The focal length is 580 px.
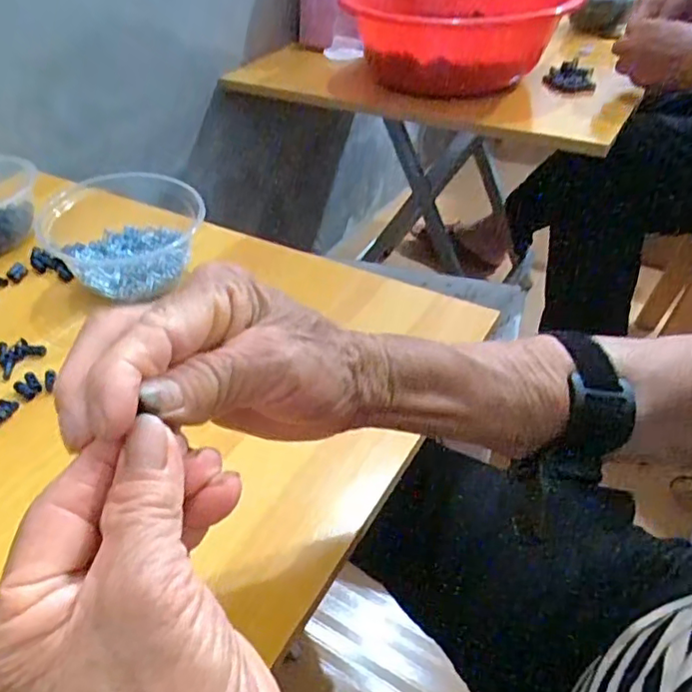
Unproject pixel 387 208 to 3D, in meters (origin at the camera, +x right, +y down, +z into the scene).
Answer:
(0.106, -0.359, 1.590)

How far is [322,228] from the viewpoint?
64.24 inches

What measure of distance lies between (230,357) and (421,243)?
1.288 m

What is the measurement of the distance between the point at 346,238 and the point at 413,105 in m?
0.807

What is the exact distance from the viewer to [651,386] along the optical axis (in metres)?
0.305

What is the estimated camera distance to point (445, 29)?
790 millimetres

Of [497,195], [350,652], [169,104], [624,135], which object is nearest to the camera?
[350,652]

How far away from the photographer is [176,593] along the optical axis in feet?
0.482

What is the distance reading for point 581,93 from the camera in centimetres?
89.8

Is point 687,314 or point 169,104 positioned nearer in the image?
point 687,314

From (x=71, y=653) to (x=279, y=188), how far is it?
139.9 cm

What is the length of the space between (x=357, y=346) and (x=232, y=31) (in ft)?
3.382

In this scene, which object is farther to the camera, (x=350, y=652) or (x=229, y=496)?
(x=350, y=652)

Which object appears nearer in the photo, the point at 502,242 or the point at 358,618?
the point at 358,618

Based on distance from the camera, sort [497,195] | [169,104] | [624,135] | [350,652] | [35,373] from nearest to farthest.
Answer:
1. [35,373]
2. [350,652]
3. [624,135]
4. [169,104]
5. [497,195]

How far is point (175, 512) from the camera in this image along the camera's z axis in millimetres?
173

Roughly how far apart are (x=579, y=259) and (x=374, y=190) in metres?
0.635

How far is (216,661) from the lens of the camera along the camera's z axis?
0.146 meters

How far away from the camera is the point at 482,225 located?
141.1 centimetres

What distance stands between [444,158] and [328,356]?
957mm

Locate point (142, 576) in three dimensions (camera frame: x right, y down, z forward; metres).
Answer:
(-0.055, 0.062, 0.147)

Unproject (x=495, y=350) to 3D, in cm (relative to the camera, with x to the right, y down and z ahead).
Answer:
(7.4, 0.3, 29.7)

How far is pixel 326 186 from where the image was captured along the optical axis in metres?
1.472
